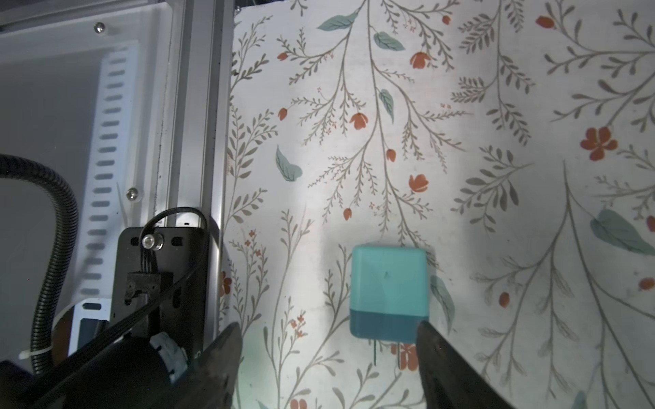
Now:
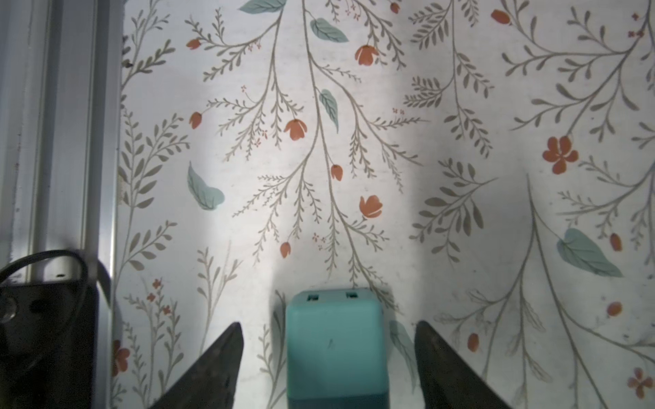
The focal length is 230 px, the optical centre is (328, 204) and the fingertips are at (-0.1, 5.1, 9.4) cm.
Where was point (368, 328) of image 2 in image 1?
[416, 269]
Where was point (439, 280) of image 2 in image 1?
[476, 246]
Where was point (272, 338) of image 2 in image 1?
[335, 280]
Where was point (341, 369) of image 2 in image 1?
[394, 296]
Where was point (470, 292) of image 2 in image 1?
[503, 257]
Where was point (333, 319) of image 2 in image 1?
[388, 260]
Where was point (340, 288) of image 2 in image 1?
[391, 245]
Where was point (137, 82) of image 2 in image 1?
[241, 86]
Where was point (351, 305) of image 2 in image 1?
[403, 251]
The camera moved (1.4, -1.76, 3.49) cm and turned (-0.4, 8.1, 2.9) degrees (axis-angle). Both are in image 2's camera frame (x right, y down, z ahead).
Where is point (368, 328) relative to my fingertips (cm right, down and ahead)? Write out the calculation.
In image 1: (416, 269)
Lens distortion: small
Corrected for the turn = (416, 269) rotated by (0.4, -8.1, -2.9) degrees = (383, 261)
Parallax in y = 261 - 328 = -67 px
Pixels from centre = 261 - 204 = 57 px
Depth = (focal length * move down - pixels from centre * move ahead) / parallax = (230 * (-1.76) - 57 * 3.49) / (-67) = (-404.8 - 198.93) / (-67) = -603.73 / (-67) = 9.0 cm
Right of the camera ~ 1.6 cm
Down from the camera ~ 4.5 cm
From the fingertips = (right, down, depth) - fingertips = (1.6, 4.5, 9.0) - (-0.1, 5.1, 9.4) = (1.7, -0.6, -0.4) cm
Between the fingers? yes
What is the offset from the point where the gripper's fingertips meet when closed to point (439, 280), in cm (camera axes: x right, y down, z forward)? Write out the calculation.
In image 1: (476, 246)
Lens distortion: small
Corrected for the turn = (476, 246) rotated by (0.4, -8.1, -2.9) degrees = (435, 235)
Parallax in y = 235 - 280 = -45 px
Pixels from centre = 235 - 204 = 31 px
Depth = (focal length * move down - pixels from centre * move ahead) / parallax = (230 * (-1.76) - 31 * 3.49) / (-45) = (-404.8 - 108.19) / (-45) = -512.99 / (-45) = 11.4 cm
Right of the camera ~ 5.5 cm
Down from the camera ~ 3.5 cm
From the fingertips = (right, down, depth) - fingertips = (5.5, 3.5, 11.4) - (-0.1, 5.1, 9.4) = (5.6, -1.6, 2.0) cm
Between the fingers? no
